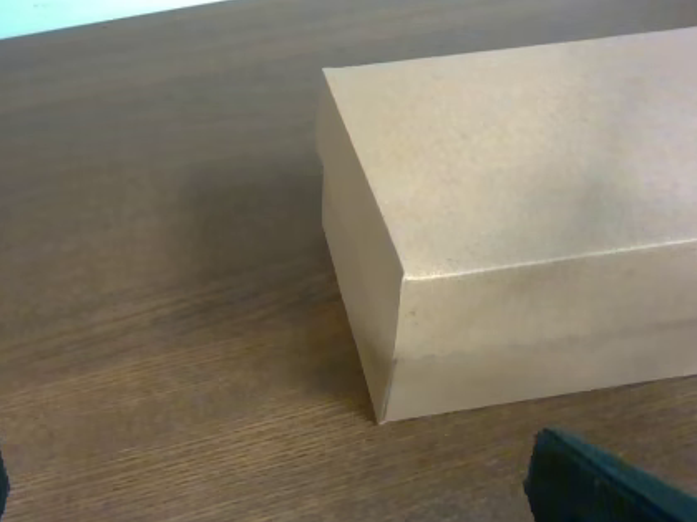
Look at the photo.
Distance from the jaw tips to the box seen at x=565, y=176 along the approach axis?
(A) 112mm (B) 60mm (C) 208mm (D) 32mm
-> A
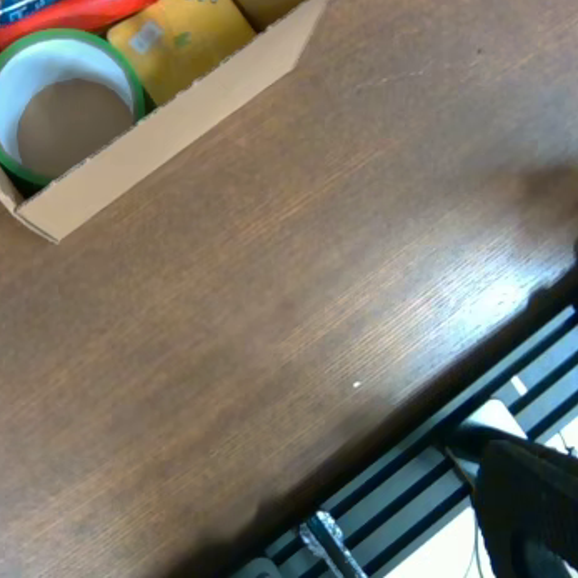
Distance from the jaw tips to the green tape roll along the approach axis?
(A) 522mm (B) 267mm
-> B
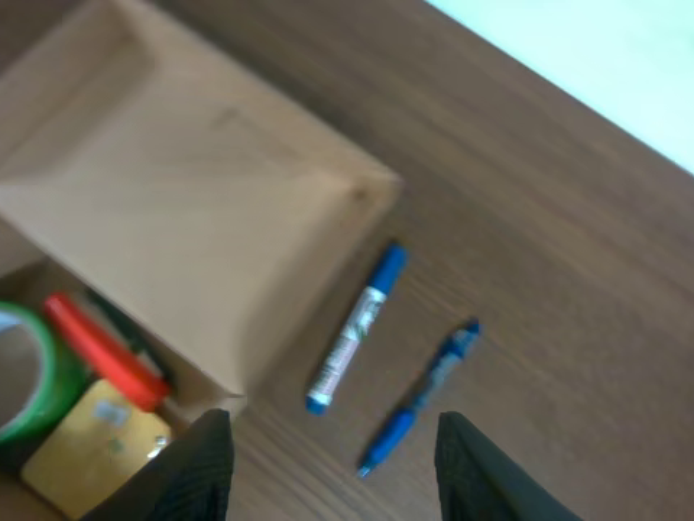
Distance from the jaw tips to the blue marker seen at x=392, y=262 along the approach axis?
(A) 148mm (B) 83mm (C) 261mm
-> C
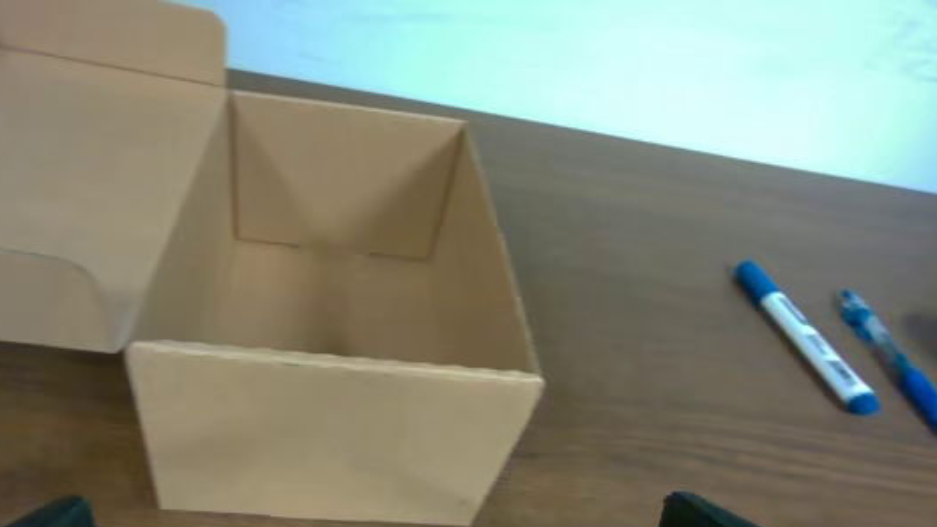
Distance from the jaw tips to the marker seen at x=856, y=397 along the approach axis?
(A) 1497mm (B) 424mm (C) 797mm (D) 226mm
-> D
